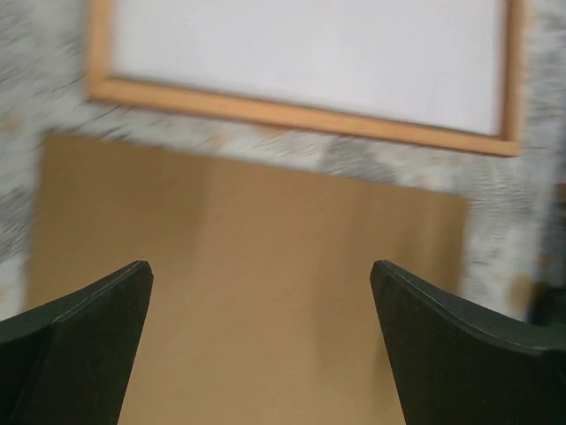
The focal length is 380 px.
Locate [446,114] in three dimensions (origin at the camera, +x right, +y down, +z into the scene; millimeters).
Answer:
(171, -103, 406)

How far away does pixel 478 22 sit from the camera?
42.3 centimetres

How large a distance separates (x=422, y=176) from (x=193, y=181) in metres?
0.236

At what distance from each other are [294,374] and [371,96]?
26.7 centimetres

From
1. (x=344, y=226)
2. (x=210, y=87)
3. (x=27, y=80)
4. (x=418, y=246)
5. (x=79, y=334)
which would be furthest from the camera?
(x=418, y=246)

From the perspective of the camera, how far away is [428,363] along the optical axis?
99mm

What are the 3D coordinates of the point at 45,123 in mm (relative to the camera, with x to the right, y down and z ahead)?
(-167, -62, 260)

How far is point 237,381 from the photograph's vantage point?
1.041 feet

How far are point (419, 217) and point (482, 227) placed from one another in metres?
0.097

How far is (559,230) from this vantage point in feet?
1.597

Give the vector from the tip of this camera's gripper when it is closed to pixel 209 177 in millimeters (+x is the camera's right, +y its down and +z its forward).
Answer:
(-52, -48, 155)

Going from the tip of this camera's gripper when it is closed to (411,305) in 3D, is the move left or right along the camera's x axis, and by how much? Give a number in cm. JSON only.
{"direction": "right", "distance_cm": 4.5}

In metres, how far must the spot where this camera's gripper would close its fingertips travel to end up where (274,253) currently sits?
0.180

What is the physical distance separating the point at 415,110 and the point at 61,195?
1.080 ft

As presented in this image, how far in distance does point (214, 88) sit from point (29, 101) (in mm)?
132

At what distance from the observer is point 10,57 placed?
9.88 inches

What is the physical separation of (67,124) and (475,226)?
0.409 m

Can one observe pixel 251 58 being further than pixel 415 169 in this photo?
No

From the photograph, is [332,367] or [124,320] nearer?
[124,320]

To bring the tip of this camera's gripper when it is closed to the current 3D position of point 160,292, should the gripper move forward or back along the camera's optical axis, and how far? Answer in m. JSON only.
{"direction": "forward", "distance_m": 0.143}

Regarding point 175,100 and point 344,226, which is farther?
point 344,226

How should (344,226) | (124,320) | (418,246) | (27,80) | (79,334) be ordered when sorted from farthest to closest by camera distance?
1. (418,246)
2. (344,226)
3. (27,80)
4. (124,320)
5. (79,334)

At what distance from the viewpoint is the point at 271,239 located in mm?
326

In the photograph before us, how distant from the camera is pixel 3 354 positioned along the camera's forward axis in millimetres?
62

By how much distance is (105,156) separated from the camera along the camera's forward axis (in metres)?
0.273

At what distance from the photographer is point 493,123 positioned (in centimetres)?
43.4

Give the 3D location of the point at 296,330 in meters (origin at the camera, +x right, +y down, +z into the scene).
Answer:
(0.012, 0.106, 0.339)
